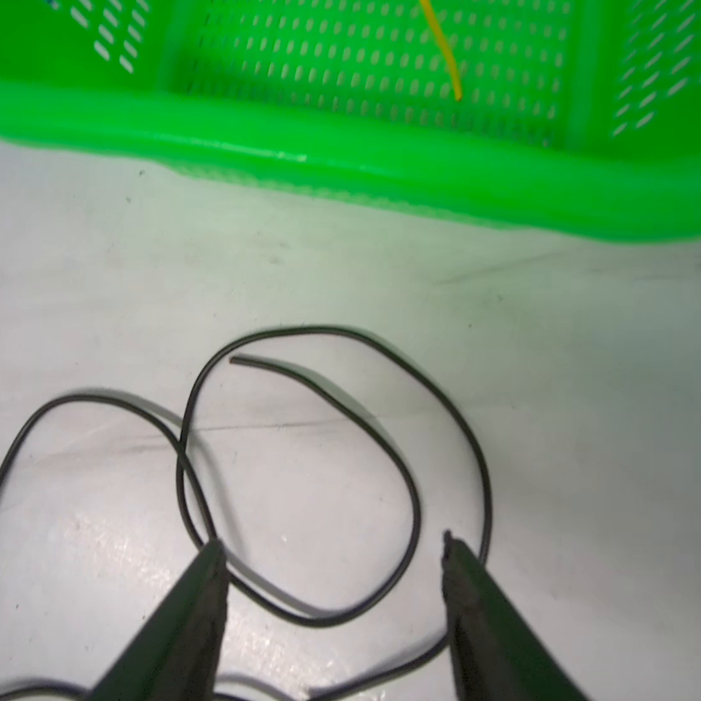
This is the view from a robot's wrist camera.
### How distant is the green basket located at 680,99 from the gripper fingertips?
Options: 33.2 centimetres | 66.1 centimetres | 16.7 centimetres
16.7 centimetres

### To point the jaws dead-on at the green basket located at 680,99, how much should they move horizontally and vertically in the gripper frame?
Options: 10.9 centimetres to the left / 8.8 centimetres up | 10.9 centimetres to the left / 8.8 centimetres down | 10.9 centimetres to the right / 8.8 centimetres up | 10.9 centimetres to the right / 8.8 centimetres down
10.9 centimetres to the right / 8.8 centimetres up

